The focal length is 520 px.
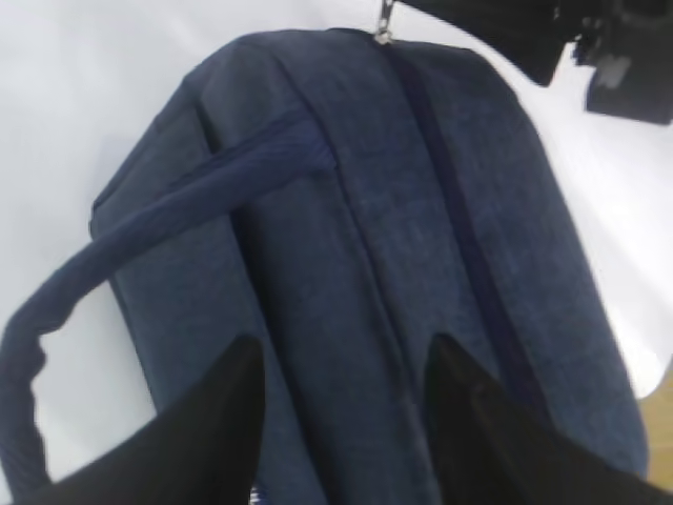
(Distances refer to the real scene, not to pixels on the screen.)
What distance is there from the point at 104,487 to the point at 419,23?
0.449 metres

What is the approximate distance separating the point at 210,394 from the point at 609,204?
0.503 m

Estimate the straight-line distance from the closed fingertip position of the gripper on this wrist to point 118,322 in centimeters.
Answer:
21.9

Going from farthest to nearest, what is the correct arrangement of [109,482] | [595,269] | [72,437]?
[595,269] → [72,437] → [109,482]

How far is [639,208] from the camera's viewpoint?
20.43 inches

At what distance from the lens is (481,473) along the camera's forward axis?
0.079m

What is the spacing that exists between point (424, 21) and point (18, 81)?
314 mm

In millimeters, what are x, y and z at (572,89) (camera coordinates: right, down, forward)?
(232, -143, 514)

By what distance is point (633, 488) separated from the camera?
64 millimetres

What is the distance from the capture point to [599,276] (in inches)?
18.67

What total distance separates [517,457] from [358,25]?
0.398 meters

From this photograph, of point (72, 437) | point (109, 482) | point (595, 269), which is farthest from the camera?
point (595, 269)

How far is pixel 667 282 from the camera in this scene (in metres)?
0.515

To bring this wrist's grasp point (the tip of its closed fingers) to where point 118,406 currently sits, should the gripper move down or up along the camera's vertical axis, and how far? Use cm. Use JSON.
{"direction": "down", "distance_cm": 6.3}

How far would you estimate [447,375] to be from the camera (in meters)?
0.098

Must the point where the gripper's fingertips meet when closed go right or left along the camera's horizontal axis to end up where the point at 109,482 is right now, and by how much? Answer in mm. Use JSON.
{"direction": "left", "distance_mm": 30}

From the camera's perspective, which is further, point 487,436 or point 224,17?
point 224,17

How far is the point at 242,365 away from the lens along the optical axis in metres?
0.100

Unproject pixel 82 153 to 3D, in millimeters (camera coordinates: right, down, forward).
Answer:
(-149, -48, 307)

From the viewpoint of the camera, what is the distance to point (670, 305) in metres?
0.510

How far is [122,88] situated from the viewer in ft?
1.064

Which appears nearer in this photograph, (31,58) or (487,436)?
(487,436)

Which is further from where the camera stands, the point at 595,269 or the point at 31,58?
the point at 595,269

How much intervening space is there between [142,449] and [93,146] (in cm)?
27.7

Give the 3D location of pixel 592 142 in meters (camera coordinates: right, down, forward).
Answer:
(0.250, -0.091, 0.510)

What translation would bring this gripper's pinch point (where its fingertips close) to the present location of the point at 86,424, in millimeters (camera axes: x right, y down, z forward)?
(-137, 70, 161)

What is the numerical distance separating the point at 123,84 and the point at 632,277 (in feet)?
1.526
